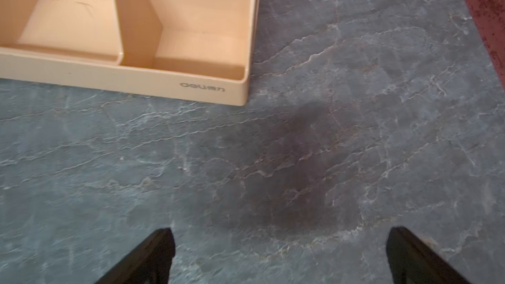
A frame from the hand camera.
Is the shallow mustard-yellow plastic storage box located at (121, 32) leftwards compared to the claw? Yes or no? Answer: Yes
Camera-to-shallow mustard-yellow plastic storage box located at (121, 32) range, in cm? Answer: Around 14.7 centimeters
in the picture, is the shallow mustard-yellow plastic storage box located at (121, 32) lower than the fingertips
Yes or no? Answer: No
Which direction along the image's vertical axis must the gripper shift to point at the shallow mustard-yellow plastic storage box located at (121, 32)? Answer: Up
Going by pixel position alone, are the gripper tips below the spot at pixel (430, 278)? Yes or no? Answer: No
